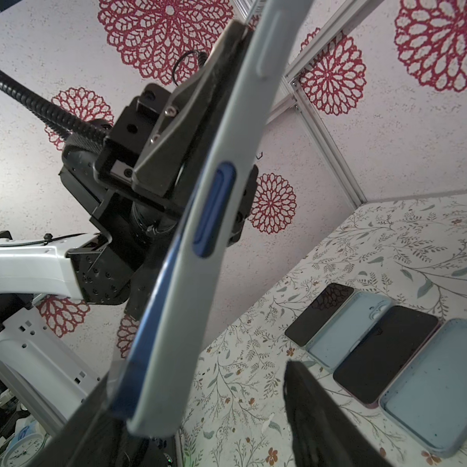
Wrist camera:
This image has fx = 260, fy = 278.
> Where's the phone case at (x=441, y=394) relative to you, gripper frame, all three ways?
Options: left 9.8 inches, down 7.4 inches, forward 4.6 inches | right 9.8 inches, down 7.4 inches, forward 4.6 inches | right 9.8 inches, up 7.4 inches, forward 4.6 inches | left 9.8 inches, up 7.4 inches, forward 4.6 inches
right 9.8 inches, down 7.4 inches, forward 4.6 inches
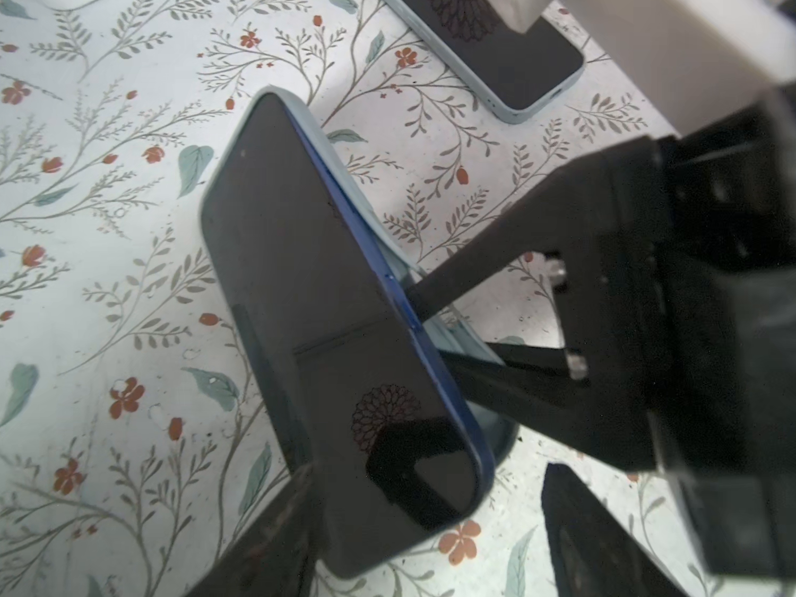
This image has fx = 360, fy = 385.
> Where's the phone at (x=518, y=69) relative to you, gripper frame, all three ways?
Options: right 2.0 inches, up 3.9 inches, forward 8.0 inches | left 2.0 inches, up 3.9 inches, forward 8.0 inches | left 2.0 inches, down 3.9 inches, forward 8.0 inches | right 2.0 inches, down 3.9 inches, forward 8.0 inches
right 2.0 inches, up 3.9 inches, forward 8.0 inches
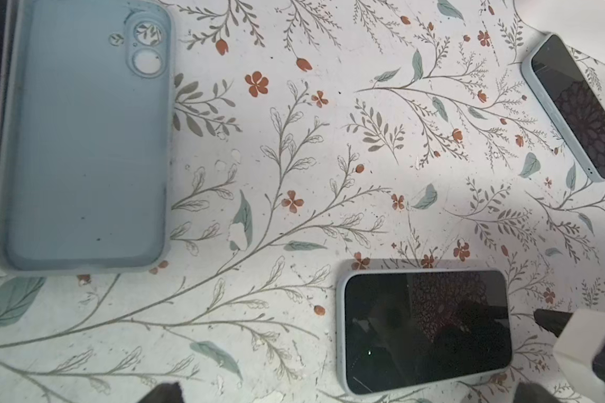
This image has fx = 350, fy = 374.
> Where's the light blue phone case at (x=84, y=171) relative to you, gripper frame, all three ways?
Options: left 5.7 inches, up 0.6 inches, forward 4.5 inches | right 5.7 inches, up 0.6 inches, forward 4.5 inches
left 5.7 inches, up 0.6 inches, forward 4.5 inches
